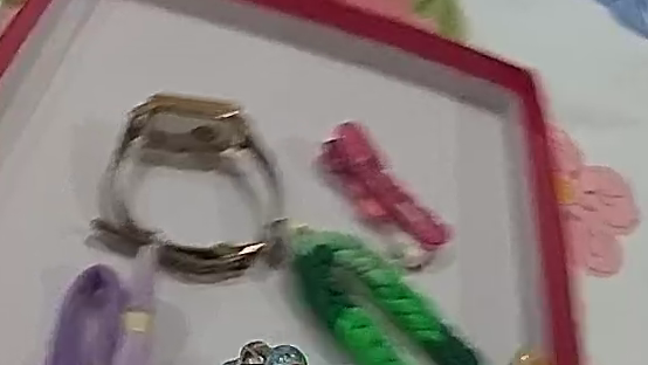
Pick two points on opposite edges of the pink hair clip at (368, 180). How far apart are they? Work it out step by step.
True size ~ 5.9 cm
Edges: (330, 134), (433, 258)
Apparent size = sqrt((433 - 330)**2 + (258 - 134)**2) = 161 px
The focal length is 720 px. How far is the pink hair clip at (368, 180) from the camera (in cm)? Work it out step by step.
Distance from the camera = focal length * true size / apparent size = 720 * 5.9 / 161 = 26.4 cm
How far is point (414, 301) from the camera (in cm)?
23.4
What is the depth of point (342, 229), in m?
0.26
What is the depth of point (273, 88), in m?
0.29
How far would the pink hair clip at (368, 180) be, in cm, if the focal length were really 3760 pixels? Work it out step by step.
Distance from the camera = focal length * true size / apparent size = 3760 * 5.9 / 161 = 137.8 cm
